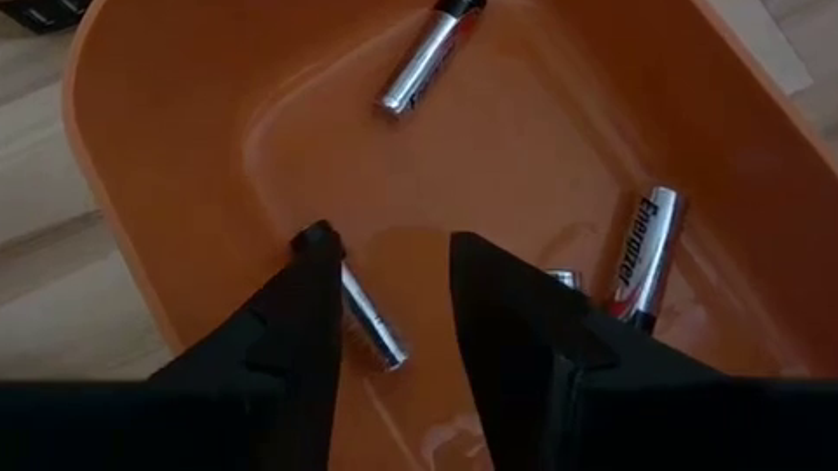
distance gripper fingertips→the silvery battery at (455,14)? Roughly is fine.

4 inches

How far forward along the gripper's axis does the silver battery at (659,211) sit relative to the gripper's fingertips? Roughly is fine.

2 inches

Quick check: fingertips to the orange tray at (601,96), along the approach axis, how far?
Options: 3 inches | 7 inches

3 inches

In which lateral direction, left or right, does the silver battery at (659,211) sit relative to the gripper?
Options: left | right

right

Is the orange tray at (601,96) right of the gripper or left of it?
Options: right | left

right

